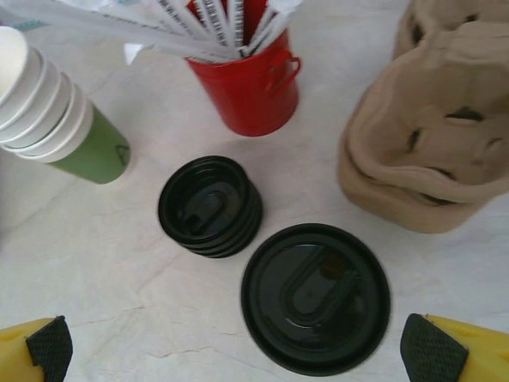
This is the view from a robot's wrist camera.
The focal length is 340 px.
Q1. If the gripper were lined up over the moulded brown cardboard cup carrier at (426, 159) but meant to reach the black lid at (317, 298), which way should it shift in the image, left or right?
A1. left

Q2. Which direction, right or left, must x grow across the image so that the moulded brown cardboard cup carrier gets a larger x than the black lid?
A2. right

